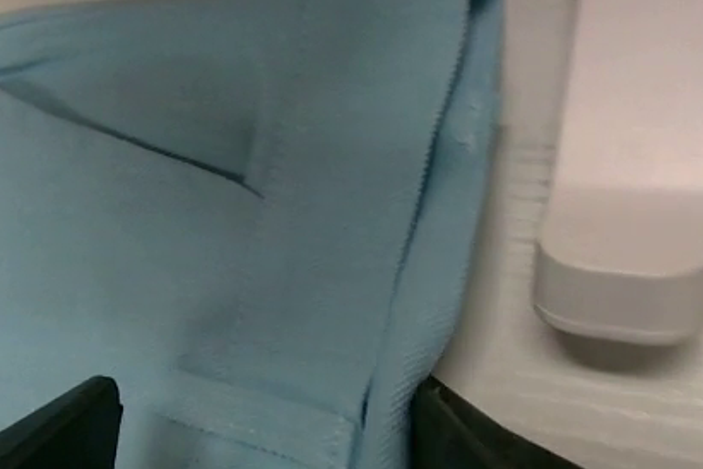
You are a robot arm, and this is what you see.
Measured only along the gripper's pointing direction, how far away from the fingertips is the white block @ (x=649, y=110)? 2.4 cm
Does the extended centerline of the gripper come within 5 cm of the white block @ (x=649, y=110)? No
